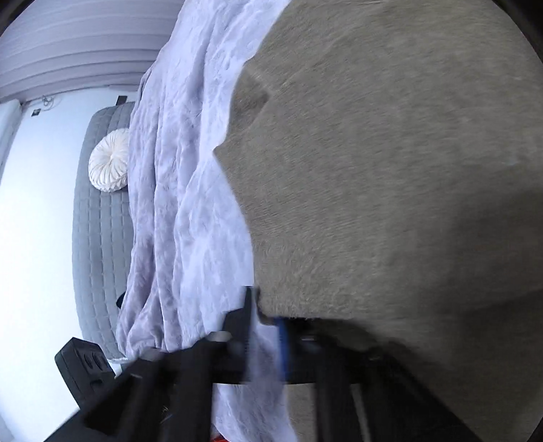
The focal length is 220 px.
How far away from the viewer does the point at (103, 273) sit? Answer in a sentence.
The camera is separated from the point at (103, 273) by 88.3 centimeters.
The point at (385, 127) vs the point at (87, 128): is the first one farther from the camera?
No.
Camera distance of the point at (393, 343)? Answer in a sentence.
The distance between the lens and the point at (393, 343) is 8.1 centimeters.
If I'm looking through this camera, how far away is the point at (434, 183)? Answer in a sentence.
The range from the camera to the point at (434, 183) is 6.5 centimeters.
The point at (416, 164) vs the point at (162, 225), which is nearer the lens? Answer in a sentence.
Checking the point at (416, 164) against the point at (162, 225), the one with less depth is the point at (416, 164).
